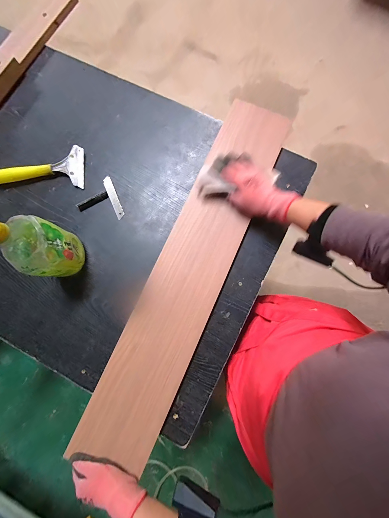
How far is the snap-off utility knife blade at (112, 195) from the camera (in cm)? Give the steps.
Edge pixels: (105, 177), (121, 218)
Actual span ~ 10.1 cm
Span in the image = sqrt((121 - 105)**2 + (218 - 177)**2) = 44 px
Focal length ~ 210 px
Depth = focal length * actual span / span in the image = 210 * 10.1 / 44 = 48.2 cm
